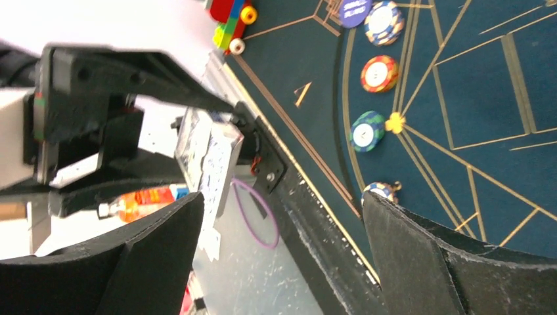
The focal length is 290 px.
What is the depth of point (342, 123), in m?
0.384
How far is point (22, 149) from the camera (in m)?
0.174
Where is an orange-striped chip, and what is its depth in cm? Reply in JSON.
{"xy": [379, 72], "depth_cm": 32.2}
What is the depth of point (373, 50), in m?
0.344
